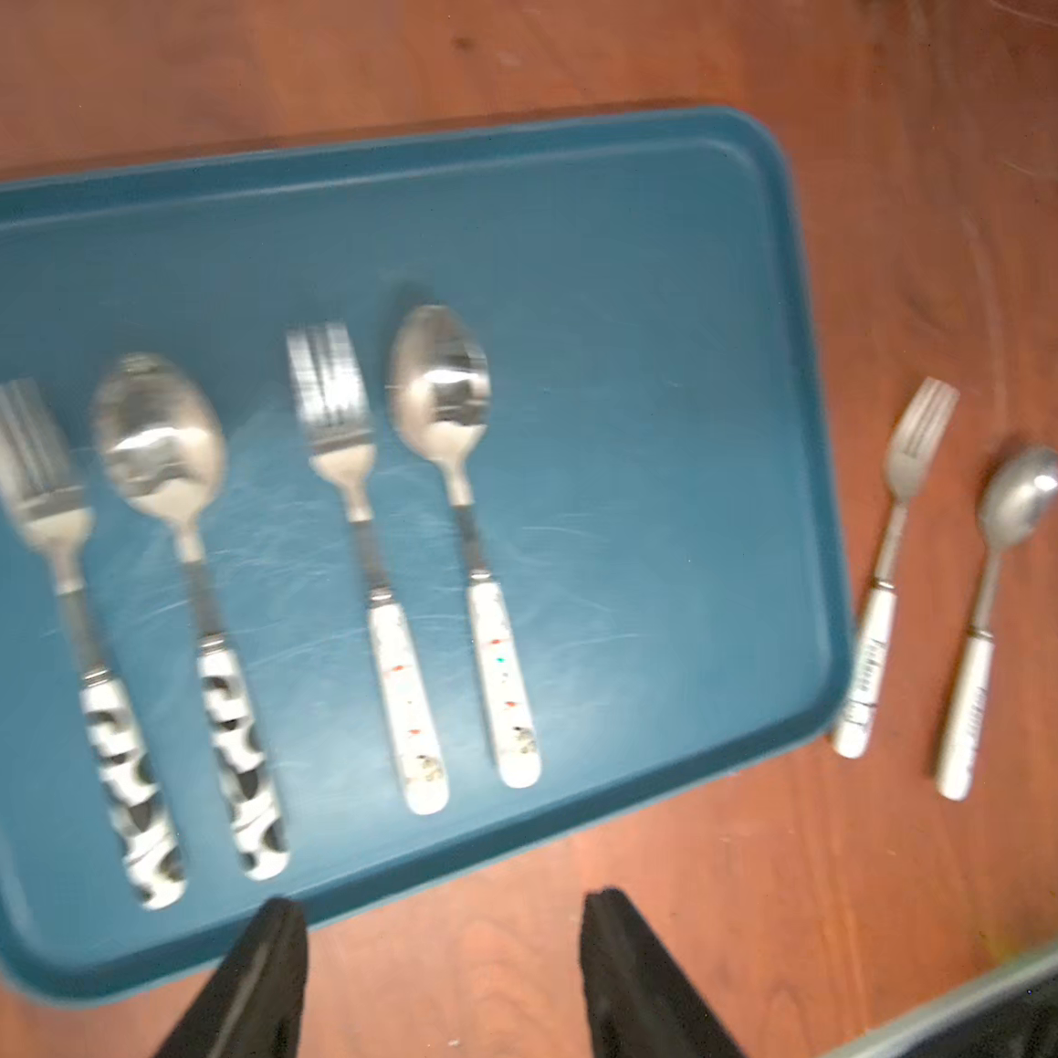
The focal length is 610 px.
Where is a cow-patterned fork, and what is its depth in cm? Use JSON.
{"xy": [22, 446], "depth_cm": 21.2}
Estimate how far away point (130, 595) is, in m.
0.226
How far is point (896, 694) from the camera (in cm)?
31.6
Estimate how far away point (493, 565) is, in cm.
25.6
